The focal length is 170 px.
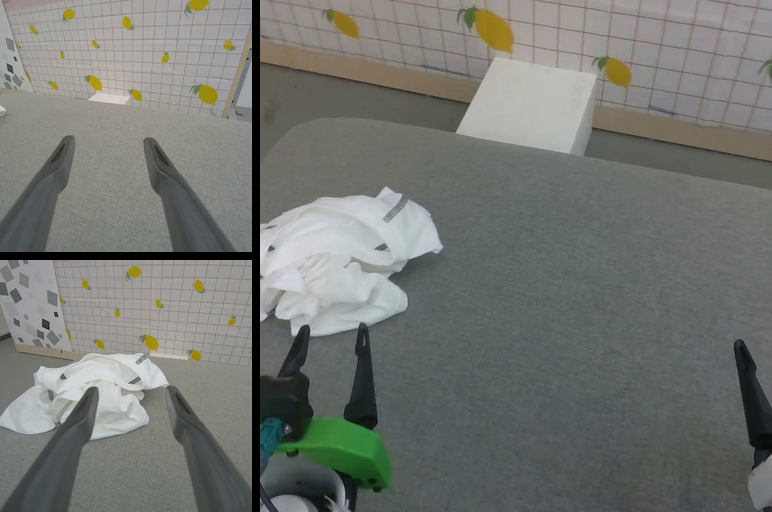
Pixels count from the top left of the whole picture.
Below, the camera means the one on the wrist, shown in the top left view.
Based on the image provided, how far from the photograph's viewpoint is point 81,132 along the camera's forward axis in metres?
0.325

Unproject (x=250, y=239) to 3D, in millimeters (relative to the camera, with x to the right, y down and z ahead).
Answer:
(121, 112, 179)

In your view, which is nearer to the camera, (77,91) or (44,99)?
(44,99)

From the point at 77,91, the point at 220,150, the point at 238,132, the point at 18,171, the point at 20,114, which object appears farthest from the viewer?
the point at 77,91

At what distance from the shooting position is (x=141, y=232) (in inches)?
7.21

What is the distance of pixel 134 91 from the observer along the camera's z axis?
0.940m

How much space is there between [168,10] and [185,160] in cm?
66.9

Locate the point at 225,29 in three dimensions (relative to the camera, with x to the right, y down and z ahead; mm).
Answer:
(367, -357, 674)

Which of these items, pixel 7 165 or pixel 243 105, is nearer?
pixel 7 165

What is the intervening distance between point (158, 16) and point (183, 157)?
26.32 inches

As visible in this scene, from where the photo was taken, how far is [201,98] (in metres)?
0.843

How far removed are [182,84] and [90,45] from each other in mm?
503

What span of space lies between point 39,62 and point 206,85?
0.977 metres

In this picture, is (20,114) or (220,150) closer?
(220,150)

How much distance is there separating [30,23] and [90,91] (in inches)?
20.50

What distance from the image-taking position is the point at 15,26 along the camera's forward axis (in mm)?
965

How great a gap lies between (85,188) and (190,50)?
73.2 centimetres

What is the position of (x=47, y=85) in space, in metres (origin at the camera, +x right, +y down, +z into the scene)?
(-0.550, -0.283, 1.150)

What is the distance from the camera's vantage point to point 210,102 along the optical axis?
83.7cm

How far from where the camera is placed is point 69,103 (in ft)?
1.514

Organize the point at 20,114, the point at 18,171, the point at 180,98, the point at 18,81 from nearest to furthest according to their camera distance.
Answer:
the point at 18,171 < the point at 20,114 < the point at 180,98 < the point at 18,81

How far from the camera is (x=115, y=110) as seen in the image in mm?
408

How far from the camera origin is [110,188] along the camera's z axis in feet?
0.734
